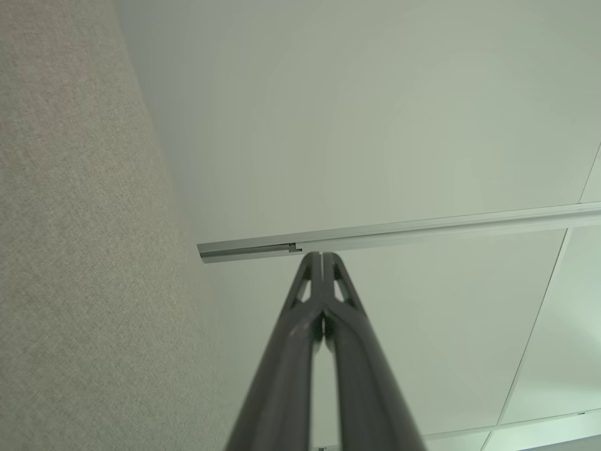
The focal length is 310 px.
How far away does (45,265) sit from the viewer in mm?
189

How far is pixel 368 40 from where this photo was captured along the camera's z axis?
0.485 m

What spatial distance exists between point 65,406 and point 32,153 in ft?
0.498

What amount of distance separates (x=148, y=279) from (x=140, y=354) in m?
0.067

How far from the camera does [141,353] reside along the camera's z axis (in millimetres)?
266

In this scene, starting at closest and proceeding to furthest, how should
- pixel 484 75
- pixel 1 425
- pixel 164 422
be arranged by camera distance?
pixel 1 425 < pixel 164 422 < pixel 484 75

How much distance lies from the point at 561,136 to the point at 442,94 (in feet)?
0.802

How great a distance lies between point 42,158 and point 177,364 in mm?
227

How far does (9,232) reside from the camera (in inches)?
6.70

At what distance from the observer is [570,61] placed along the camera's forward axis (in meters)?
0.454

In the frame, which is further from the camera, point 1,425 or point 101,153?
point 101,153

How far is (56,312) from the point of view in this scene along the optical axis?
0.624 feet

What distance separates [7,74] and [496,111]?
0.613 m

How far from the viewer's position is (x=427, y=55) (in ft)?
1.587

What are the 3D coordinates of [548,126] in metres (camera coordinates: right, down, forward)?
(0.447, -0.180, 0.509)

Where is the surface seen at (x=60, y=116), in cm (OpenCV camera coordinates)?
(-16.3, -7.4, 22.0)

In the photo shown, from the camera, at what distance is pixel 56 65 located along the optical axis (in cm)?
22.4

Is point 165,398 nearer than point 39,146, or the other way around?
point 39,146

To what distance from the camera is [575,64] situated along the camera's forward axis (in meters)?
0.456

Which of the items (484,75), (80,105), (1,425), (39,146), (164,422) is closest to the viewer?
(1,425)

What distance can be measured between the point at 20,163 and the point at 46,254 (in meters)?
0.054

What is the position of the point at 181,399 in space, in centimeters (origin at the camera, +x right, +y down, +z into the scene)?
(-12.4, 18.2, 32.0)

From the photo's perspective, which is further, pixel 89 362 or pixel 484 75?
pixel 484 75
